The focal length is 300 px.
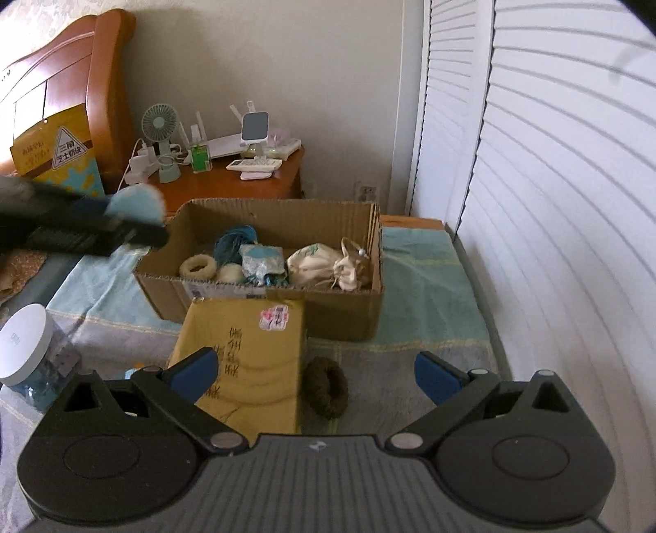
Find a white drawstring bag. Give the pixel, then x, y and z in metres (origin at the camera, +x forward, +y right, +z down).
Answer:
[324,267], at (0.291, 0.007, -0.014)

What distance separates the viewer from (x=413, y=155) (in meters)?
0.810

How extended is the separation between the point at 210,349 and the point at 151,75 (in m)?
1.018

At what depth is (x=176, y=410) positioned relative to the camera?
0.061m

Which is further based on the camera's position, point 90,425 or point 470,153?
point 470,153

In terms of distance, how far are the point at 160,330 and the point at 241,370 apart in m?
0.153

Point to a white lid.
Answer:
[25, 349]

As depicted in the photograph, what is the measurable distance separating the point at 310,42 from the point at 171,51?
427mm

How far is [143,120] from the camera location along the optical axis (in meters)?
0.605

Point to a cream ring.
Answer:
[198,267]

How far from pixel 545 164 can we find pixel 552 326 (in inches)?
5.32

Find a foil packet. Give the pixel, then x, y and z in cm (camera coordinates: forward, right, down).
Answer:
(263, 263), at (28.8, -5.1, -1.8)

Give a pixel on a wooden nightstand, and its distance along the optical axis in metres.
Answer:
[230, 185], 0.657 metres

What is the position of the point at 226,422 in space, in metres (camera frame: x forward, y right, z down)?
(0.161, -0.053, 0.082)

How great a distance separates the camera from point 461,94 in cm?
42.6

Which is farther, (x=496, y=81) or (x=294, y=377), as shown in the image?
(x=496, y=81)

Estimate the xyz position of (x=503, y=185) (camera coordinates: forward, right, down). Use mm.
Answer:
(272, 199, -104)

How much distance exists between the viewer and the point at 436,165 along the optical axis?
623 millimetres

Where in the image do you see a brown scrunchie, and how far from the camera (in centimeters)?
(326,392), 20.8 centimeters

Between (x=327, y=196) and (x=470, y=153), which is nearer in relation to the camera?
(x=470, y=153)

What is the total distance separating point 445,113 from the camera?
1.746 ft

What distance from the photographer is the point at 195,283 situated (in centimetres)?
24.1

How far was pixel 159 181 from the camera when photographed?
0.710 meters
